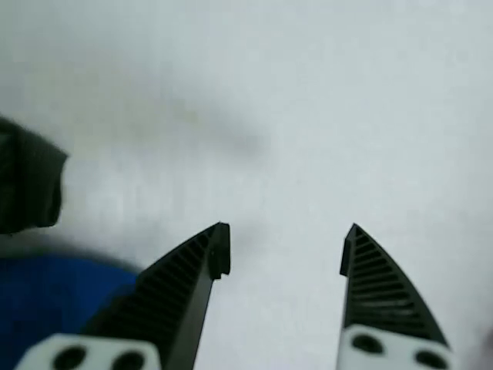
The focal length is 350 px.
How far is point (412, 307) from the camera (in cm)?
8.6
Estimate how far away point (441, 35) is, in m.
0.144
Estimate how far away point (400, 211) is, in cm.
16.9
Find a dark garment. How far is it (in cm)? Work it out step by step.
Pixel: (28, 186)
Edges: (34, 132), (34, 227)
Apparent size = 227 − 132 = 95 px
Actual size ≈ 3.9 cm
Distance from the camera = focal length × actual size / apparent size = 350 × 3.9 / 95 = 14.4 cm
